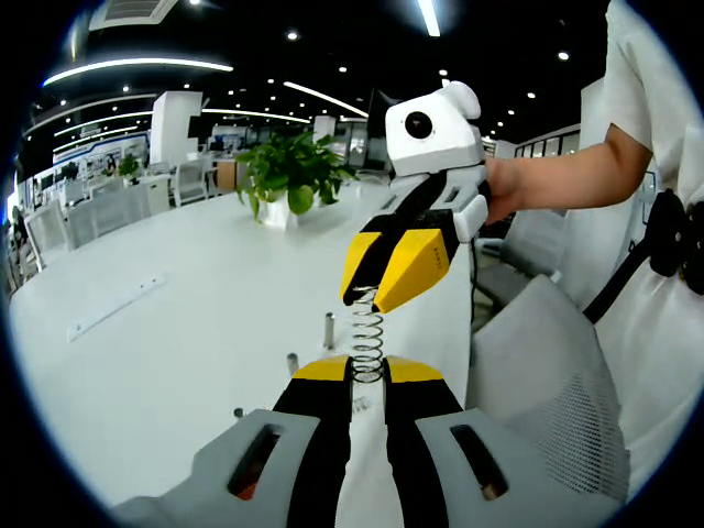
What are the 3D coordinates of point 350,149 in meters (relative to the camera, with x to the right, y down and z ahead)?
(-0.300, -2.786, 5.499)

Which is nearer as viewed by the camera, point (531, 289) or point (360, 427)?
point (360, 427)

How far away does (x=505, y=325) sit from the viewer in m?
0.293

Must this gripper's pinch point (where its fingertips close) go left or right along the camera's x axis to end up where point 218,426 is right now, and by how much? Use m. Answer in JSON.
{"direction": "left", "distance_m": 0.160}

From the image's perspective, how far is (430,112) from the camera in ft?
0.492

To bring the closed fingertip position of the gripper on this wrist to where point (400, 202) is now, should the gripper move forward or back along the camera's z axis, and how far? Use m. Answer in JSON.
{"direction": "forward", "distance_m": 0.056}

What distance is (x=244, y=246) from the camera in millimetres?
555

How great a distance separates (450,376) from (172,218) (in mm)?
1023

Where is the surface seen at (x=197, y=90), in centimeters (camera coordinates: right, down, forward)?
(-393.7, -400.5, 340.1)

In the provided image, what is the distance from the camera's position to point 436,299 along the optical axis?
45.3 centimetres

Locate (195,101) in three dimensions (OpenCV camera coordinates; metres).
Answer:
(-3.832, -3.594, 3.388)

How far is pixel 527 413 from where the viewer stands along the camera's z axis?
6.61 inches

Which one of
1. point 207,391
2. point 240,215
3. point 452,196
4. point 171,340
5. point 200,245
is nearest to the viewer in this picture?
point 452,196

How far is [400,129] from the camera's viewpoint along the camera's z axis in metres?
0.170

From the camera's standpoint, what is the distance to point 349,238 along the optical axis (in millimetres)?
693

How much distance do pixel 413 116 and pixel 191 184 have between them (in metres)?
3.212

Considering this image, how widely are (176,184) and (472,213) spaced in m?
3.154

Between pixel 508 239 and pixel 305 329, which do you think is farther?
pixel 508 239

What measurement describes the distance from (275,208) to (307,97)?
20.246ft

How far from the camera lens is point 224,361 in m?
0.250

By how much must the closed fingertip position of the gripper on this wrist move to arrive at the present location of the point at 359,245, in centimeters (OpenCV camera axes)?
(-0.5, -6.7, 3.5)

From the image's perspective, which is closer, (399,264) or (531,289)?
(399,264)

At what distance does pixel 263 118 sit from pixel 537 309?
698.8 cm

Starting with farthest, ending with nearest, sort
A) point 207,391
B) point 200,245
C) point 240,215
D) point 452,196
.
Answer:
point 240,215 → point 200,245 → point 207,391 → point 452,196

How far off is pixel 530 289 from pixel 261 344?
0.396 meters

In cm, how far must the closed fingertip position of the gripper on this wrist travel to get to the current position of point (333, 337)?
22.7

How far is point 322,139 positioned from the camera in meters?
0.639
